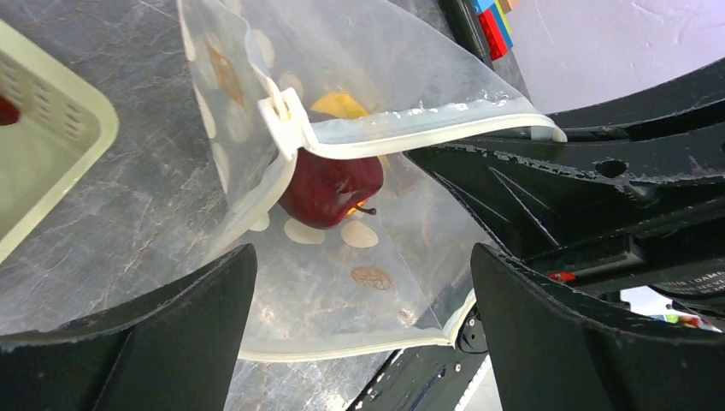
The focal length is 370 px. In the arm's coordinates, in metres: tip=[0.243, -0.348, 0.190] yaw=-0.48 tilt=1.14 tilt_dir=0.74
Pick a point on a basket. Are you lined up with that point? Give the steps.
Basket: pixel (59, 139)
Spot straight below the gripper: (231, 256)
Offset right in the picture: about -0.111 m
Offset up in the picture: about 0.073 m
Picture right, in the arm's axes = (cos(yaw), sin(yaw)) = (cos(-0.48), sin(-0.48)) = (0.887, -0.462)
Picture up, in the arm's axes = (-sin(yaw), cos(yaw)) = (0.462, 0.887)
Move = offset right * picture right + offset up * picture up = -0.111 * (0.887, -0.462) + 0.073 * (0.462, 0.887) = (-0.065, 0.116) m
Target = tip + move = (0.243, -0.348) + (-0.065, 0.116) = (0.178, -0.232) m
Distance to move = sqrt((-0.065)^2 + 0.116^2) = 0.133 m
Lined up (within 0.02 m)? 0.133 >= 0.02, so no
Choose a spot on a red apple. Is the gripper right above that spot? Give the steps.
Red apple: pixel (333, 184)
Spot straight below the gripper: (231, 256)
Offset right in the picture: about 0.034 m
Offset up in the picture: about 0.045 m
Picture right, in the arm's axes = (cos(yaw), sin(yaw)) = (cos(-0.48), sin(-0.48)) = (0.887, -0.462)
Picture up, in the arm's axes = (-sin(yaw), cos(yaw)) = (0.462, 0.887)
Move = offset right * picture right + offset up * picture up = 0.034 * (0.887, -0.462) + 0.045 * (0.462, 0.887) = (0.051, 0.024) m
Target = tip + move = (0.243, -0.348) + (0.051, 0.024) = (0.294, -0.324) m
Distance to move = sqrt(0.051^2 + 0.024^2) = 0.056 m
Lined up (within 0.02 m)? 0.056 >= 0.02, so no
